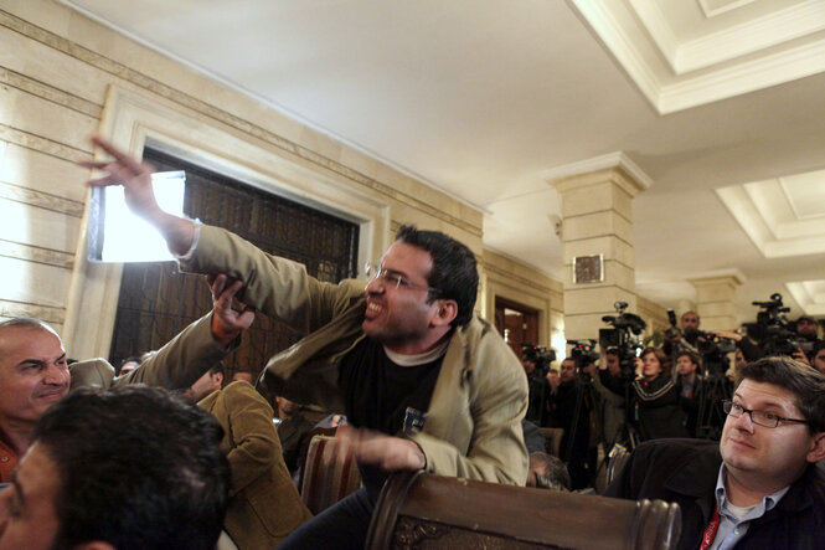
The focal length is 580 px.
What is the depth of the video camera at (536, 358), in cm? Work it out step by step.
Endpoints: (521, 359), (555, 359)
Actual size ≈ 27.8 cm
Size in the image = 555 − 521 = 34 px
Distance from the camera = focal length × actual size / size in the image = 580 × 27.8 / 34 = 474.2 cm
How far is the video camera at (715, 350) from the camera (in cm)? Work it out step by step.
Endpoints: (714, 332), (714, 376)
Actual size ≈ 28.1 cm
Size in the image = 376 − 332 = 44 px
Distance from the camera = focal length × actual size / size in the image = 580 × 28.1 / 44 = 370.4 cm
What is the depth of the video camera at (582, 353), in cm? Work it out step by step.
Endpoints: (569, 353), (599, 353)
Actual size ≈ 22.4 cm
Size in the image = 599 − 569 = 30 px
Distance from the camera = focal length × actual size / size in the image = 580 × 22.4 / 30 = 433.1 cm
